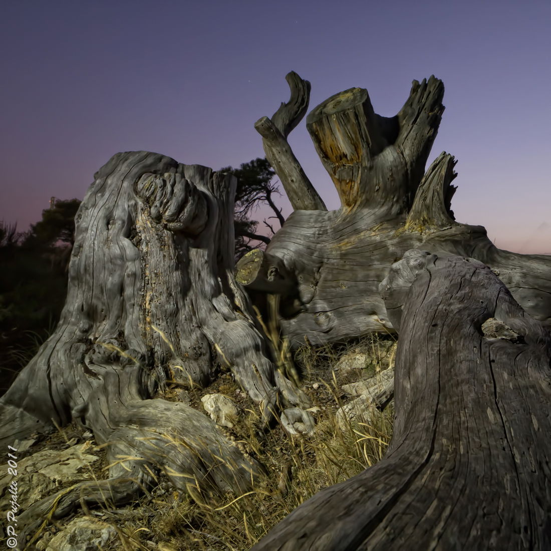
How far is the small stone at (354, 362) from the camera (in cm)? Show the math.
Edge pixels: (334, 366), (371, 358)
Real size ~ 41.5 cm
Size in the image = sqrt((371 - 334)**2 + (366 - 358)**2) = 38 px
Focal length ~ 430 px
Distance = focal length * real size / size in the image = 430 * 41.5 / 38 = 469.6 cm
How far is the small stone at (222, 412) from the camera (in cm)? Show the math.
Edge pixels: (203, 396), (235, 421)
Real size ~ 32.5 cm
Size in the image = sqrt((235 - 203)**2 + (421 - 396)**2) = 41 px
Distance = focal length * real size / size in the image = 430 * 32.5 / 41 = 340.9 cm
